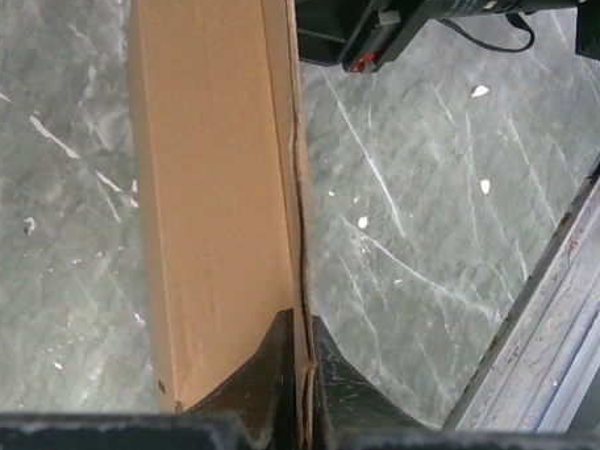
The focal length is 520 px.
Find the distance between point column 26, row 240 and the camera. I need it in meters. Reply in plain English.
The camera is separated from point column 26, row 240 by 0.267 meters.

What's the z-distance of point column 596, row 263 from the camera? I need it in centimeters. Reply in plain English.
In this image, the depth of point column 596, row 263 is roughly 41.2 centimeters.

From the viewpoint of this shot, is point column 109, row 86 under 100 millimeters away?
no

